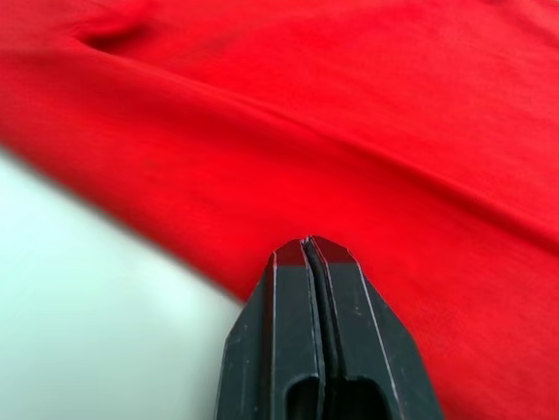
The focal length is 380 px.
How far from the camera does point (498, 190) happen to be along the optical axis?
0.375 feet

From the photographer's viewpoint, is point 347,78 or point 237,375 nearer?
point 237,375

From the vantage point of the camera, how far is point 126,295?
0.099 m

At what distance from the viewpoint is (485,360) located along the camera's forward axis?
83 mm

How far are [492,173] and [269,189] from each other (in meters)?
0.071

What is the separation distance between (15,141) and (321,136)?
0.320 feet

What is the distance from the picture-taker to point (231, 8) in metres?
0.177

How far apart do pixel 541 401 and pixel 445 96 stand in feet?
0.363

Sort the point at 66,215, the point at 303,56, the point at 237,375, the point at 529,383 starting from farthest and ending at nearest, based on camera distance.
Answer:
the point at 303,56 → the point at 66,215 → the point at 529,383 → the point at 237,375

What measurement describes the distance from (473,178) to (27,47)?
16.2 cm

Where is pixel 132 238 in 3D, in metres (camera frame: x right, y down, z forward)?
(-0.040, 0.008, 0.104)

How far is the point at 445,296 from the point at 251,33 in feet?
0.423

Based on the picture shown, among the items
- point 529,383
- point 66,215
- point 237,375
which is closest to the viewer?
point 237,375

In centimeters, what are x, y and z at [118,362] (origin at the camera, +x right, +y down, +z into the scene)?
(-3.8, 3.6, 8.8)

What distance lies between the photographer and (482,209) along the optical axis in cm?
10.8

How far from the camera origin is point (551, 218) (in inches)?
4.27

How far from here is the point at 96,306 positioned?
97mm

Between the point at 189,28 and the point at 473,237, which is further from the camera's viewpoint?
the point at 189,28

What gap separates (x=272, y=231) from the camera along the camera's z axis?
0.102 meters

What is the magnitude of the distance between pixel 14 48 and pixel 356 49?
133 millimetres

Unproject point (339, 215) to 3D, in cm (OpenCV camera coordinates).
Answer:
(1.7, 0.2, 10.6)

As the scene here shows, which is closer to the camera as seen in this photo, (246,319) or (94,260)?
(246,319)

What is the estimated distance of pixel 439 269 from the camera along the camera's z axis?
3.84 inches
